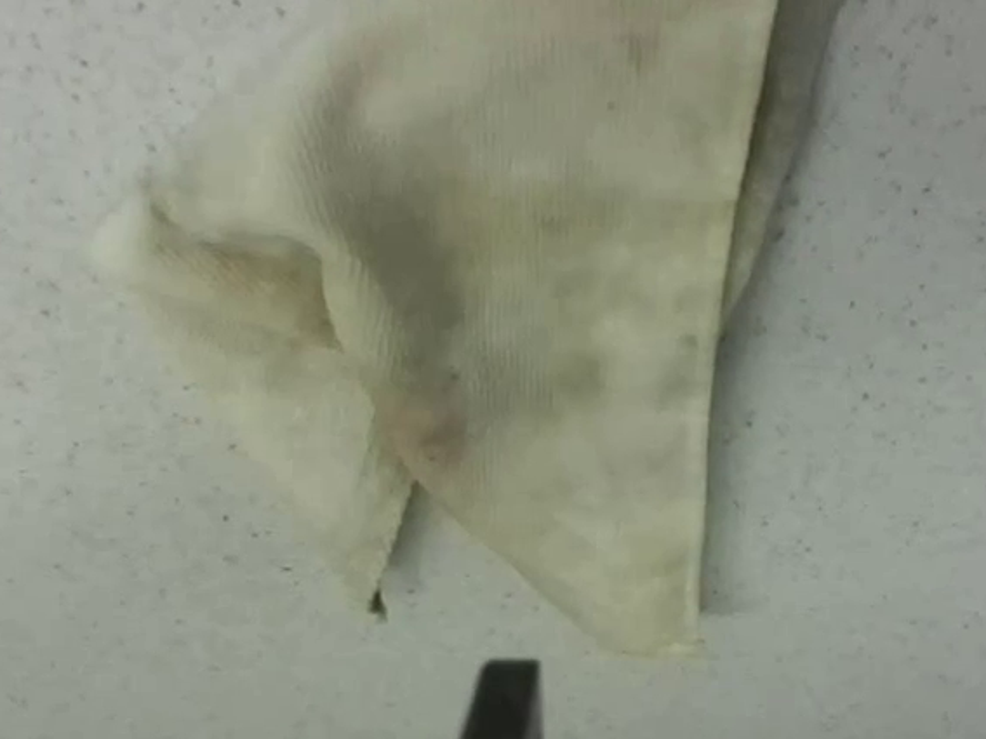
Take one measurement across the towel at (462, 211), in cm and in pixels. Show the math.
Actual size ≈ 14.5 cm
Opposite edges: (188, 133), (740, 291)
Apparent size = √((740 − 188)² + (291 − 133)²) = 574 px
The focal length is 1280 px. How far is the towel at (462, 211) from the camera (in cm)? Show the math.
Depth = focal length × actual size / apparent size = 1280 × 14.5 / 574 = 32.3 cm
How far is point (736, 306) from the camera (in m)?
0.361
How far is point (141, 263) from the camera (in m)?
0.316
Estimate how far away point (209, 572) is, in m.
0.419
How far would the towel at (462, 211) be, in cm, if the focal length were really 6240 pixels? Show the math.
Depth = focal length × actual size / apparent size = 6240 × 14.5 / 574 = 157.6 cm
